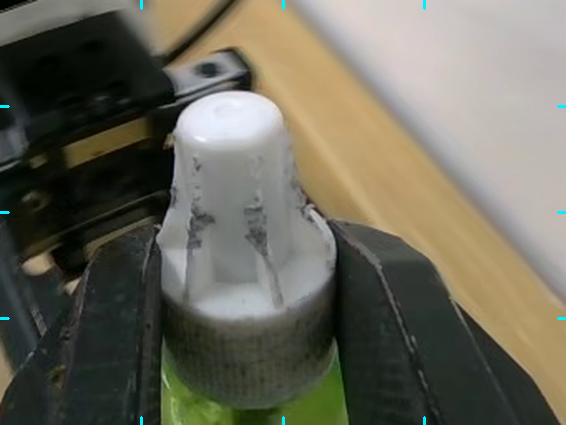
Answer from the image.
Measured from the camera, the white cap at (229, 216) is 3.2 inches away.
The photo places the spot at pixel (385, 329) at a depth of 3.0 inches.
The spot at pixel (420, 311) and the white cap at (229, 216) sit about 1.0 inches from each other.
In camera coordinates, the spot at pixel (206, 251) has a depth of 3.3 inches.
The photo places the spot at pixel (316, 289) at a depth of 3.4 inches.
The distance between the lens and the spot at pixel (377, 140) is 16.9 inches.
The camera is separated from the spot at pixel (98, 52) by 5.2 inches.
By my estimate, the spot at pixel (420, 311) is 2.9 inches from the camera.
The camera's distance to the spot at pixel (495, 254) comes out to 14.0 inches.
